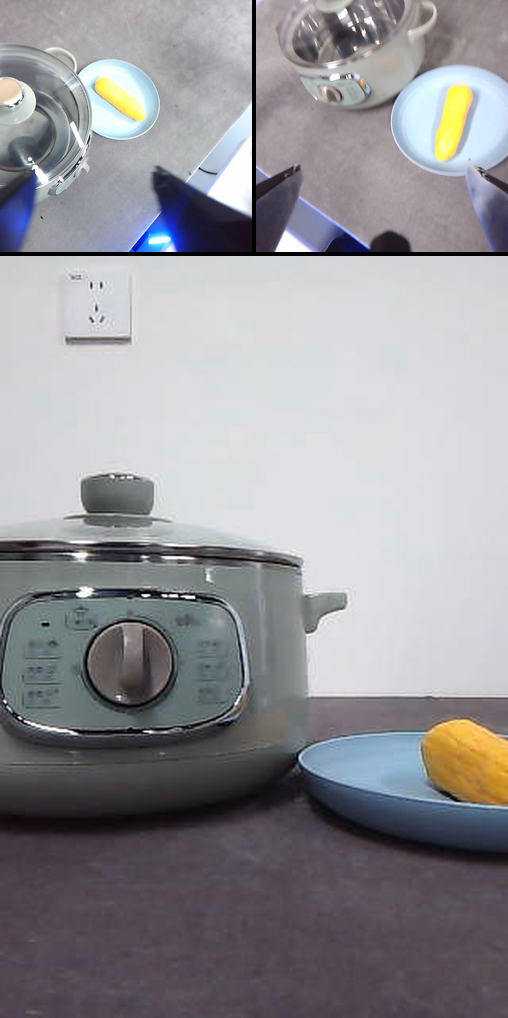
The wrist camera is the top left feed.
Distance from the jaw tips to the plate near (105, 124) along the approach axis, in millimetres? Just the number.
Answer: 372
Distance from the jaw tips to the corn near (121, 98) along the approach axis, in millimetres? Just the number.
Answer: 388
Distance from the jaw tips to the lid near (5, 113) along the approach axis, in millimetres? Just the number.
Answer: 187
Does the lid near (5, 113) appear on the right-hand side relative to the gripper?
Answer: No
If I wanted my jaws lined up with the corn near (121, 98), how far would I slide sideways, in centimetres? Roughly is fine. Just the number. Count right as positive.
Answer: +5
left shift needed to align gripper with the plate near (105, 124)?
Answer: No
